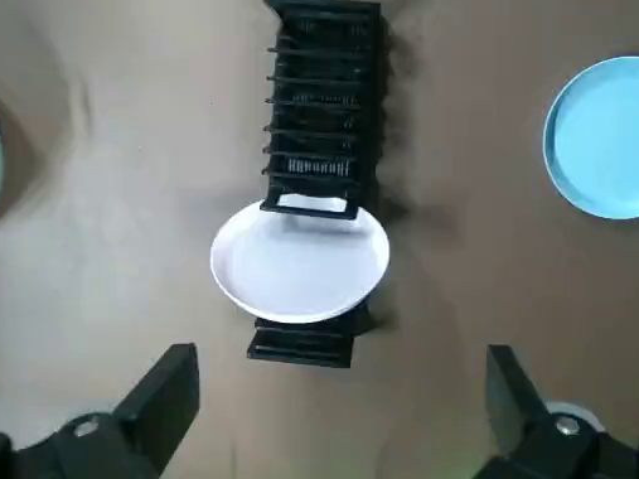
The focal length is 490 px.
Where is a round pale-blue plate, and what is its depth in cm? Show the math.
Location: (627, 126)
Opposite edges: (627, 57), (627, 218)
Size in the image = 218 - 57 = 161 px
Real size ≈ 18.6 cm
Depth = focal length · real size / size in the image = 490 · 18.6 / 161 = 56.6 cm
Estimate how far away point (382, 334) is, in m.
0.625
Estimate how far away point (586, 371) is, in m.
0.618
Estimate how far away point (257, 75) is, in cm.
58.2
